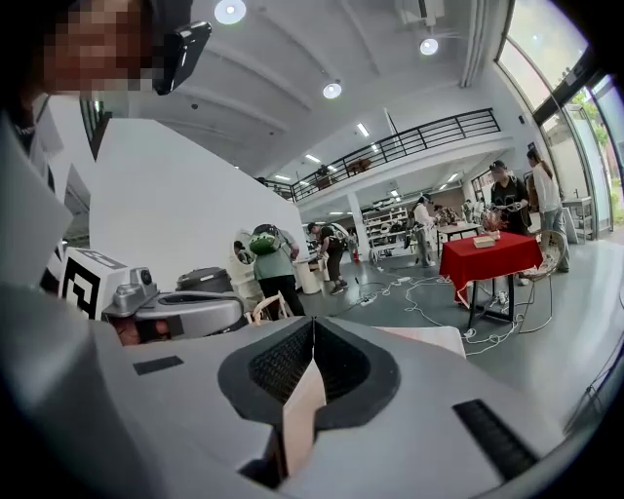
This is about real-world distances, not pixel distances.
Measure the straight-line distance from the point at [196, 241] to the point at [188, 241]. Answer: 0.1m
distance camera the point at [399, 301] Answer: 1.8m
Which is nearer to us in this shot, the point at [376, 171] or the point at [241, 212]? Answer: the point at [241, 212]
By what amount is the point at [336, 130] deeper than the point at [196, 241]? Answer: 3.1m
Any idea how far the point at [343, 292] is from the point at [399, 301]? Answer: 1.1m
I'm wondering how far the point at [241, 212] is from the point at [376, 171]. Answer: 3.9m
